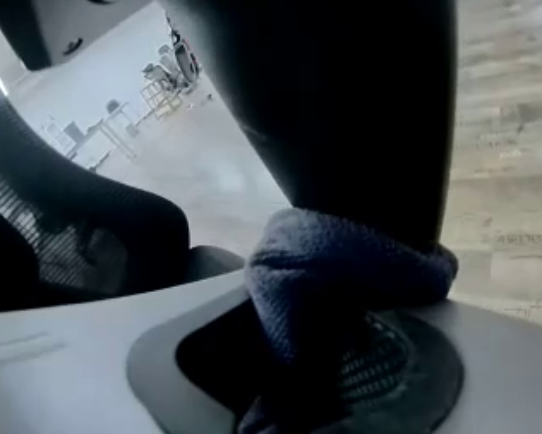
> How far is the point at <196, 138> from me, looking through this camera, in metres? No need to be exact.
2.36 m
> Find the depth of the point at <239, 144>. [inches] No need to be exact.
65 in
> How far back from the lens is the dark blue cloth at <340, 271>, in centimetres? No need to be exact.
8 cm
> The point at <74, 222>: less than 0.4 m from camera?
yes
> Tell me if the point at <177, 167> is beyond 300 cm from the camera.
no
